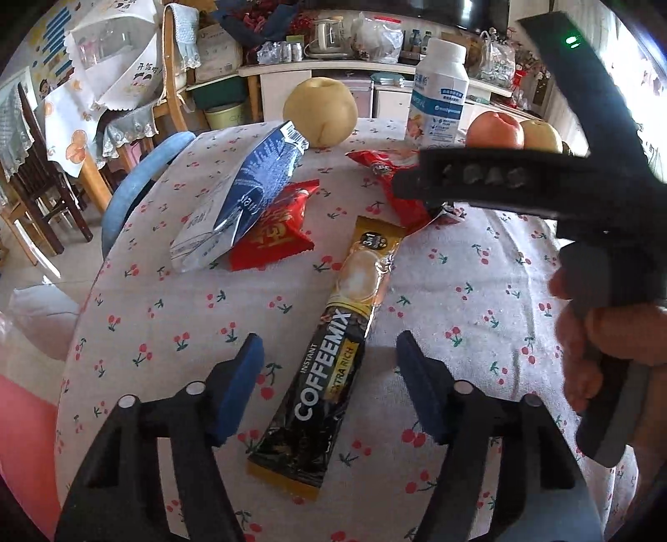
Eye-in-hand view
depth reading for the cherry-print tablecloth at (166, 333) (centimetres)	13
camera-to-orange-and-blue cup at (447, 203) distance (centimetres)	Orange-and-blue cup not visible
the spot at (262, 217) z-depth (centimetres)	15
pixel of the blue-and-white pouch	(237, 199)
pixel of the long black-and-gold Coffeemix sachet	(329, 367)
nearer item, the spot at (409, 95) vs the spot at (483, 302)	spot at (483, 302)
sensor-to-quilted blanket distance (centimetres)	No quilted blanket in this image
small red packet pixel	(270, 237)
